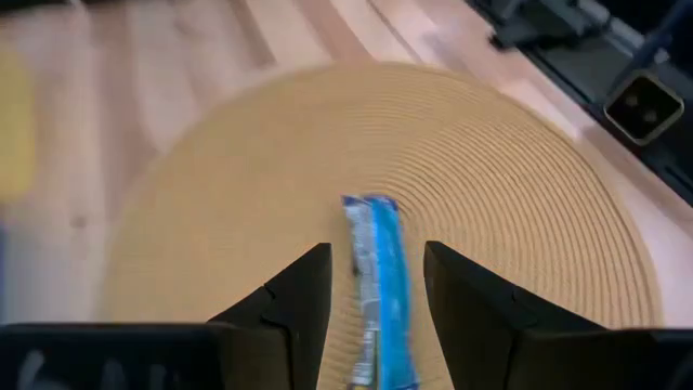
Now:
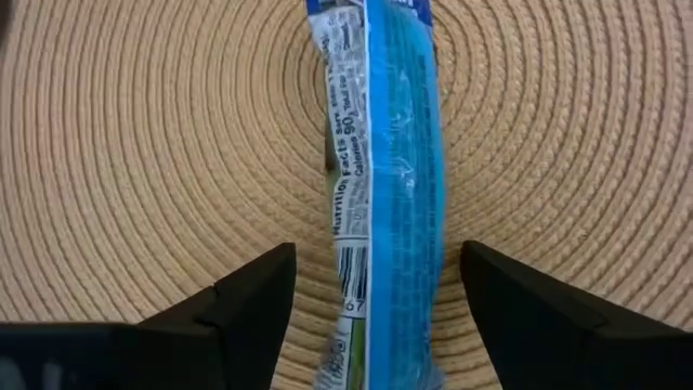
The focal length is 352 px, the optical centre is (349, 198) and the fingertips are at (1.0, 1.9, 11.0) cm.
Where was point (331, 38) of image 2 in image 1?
[356, 216]
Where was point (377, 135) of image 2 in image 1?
[379, 254]
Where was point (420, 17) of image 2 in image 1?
[394, 209]
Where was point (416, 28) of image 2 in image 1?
[393, 213]
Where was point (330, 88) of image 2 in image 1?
[356, 236]
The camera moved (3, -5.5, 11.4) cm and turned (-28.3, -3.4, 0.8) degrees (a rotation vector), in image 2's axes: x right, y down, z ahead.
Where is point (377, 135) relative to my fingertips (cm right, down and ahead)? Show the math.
In image 1: (379, 254)
Lens distortion: small
With the camera's turn undone = (379, 254) rotated by (28.3, 3.4, -0.8) degrees = (402, 74)
Shift in y = 74 - 135 = -61 px
Pixels from centre = 74 - 198 = -124 px
Depth = (focal length * move down - pixels from centre * move ahead) / shift = (352 * (-5.5) - (-124) * 11.4) / (-61) = (-1936 - (-1413.6)) / (-61) = -522.4 / (-61) = 8.6 cm
Right of the camera = (x - centre x) * depth / focal length = (377 - 349) * 8.6 / 352 = 0.7 cm
Down from the camera = (y - centre y) * depth / focal length = (135 - 198) * 8.6 / 352 = -1.5 cm
Offset = (right, down, depth) - fingertips = (0.7, -1.5, 8.6) - (1.0, 1.9, 11.0) = (-0.3, -3.4, -2.4) cm
Between the fingers? no
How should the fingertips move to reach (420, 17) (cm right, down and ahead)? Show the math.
In image 1: (394, 209)
Lens distortion: small
With the camera's turn undone = (394, 209) rotated by (28.3, 3.4, -0.8) degrees = (421, 21)
Shift in y = 21 - 17 = 4 px, too small to triangulate
Depth: about 10.8 cm
Right of the camera = (x - centre x) * depth / focal length = (420 - 349) * 10.8 / 352 = 2.2 cm
Down from the camera = (y - centre y) * depth / focal length = (17 - 198) * 10.8 / 352 = -5.6 cm
Offset = (right, down, depth) - fingertips = (2.2, -5.6, 10.8) - (1.0, 1.9, 11.0) = (1.2, -7.5, -0.2) cm
Between the fingers? no
